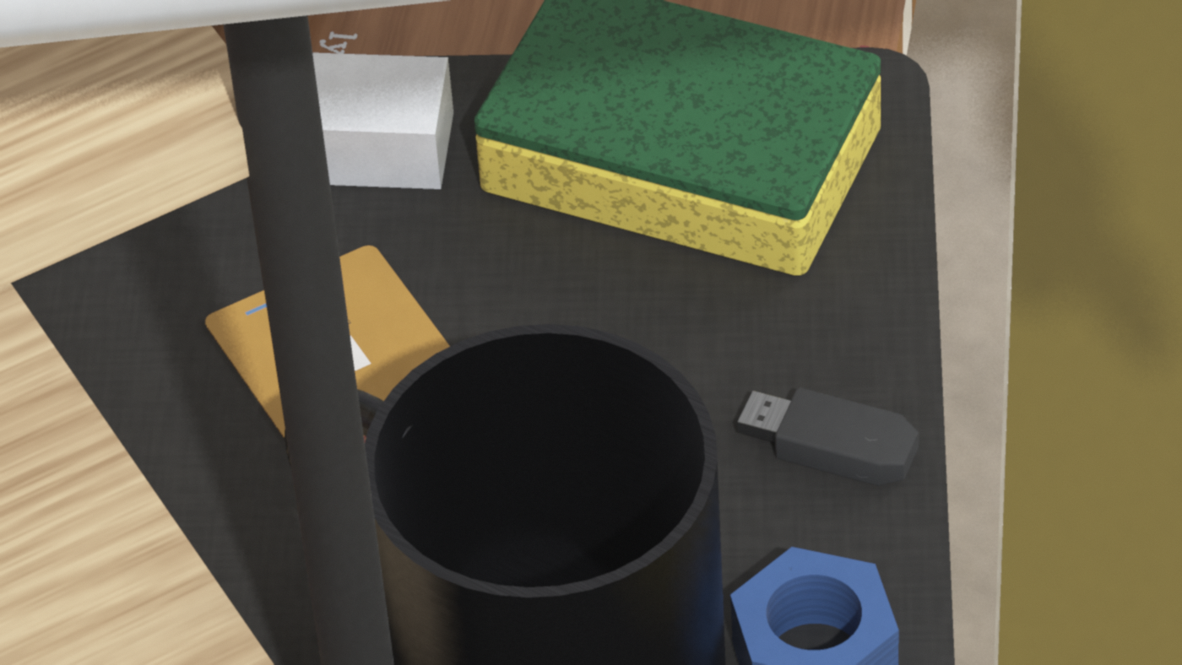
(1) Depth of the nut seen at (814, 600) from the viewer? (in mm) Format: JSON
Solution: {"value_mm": 1140}
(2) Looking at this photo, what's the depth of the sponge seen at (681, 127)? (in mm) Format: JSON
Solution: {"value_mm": 1228}
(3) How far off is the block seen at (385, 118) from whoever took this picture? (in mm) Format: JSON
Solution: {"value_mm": 1244}
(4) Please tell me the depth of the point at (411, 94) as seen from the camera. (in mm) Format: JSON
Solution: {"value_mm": 1250}
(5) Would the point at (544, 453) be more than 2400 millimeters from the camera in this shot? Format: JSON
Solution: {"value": false}
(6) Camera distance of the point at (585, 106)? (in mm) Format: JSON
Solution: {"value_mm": 1235}
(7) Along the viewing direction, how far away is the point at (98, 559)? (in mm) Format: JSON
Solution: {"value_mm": 1154}
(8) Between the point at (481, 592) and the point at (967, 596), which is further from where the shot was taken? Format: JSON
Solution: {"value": "point at (967, 596)"}
